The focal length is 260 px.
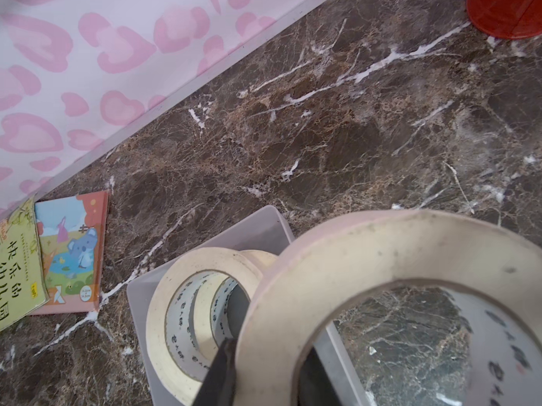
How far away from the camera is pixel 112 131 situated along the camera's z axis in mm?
406

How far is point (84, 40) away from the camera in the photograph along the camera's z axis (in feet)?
0.976

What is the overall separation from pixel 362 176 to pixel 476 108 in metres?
0.131

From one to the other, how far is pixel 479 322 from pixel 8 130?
50.0cm

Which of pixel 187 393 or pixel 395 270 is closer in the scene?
pixel 395 270

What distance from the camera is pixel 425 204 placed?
26.1cm

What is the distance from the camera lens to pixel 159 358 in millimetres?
210

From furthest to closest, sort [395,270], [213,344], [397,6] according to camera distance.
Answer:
[397,6] → [213,344] → [395,270]

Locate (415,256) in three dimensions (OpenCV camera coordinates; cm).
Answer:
(3.8, 1.3, 6.8)

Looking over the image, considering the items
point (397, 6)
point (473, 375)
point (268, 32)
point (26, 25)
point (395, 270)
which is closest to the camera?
point (395, 270)

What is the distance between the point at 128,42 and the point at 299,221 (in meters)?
0.292

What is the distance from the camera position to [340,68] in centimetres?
32.1

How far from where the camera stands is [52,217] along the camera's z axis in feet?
1.201

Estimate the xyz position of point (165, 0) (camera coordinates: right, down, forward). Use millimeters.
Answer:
(-123, -221, 303)

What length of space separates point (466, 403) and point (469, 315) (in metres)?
0.043

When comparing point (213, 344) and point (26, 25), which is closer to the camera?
point (213, 344)

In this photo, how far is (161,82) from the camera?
0.383 m

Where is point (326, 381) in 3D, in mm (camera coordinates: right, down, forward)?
(15, 46, 72)

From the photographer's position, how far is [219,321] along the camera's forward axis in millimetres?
258

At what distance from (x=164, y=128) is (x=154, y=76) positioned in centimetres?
7.1

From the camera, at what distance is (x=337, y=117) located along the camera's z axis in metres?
0.307

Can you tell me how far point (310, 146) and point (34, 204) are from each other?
16.16 inches

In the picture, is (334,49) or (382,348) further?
(334,49)
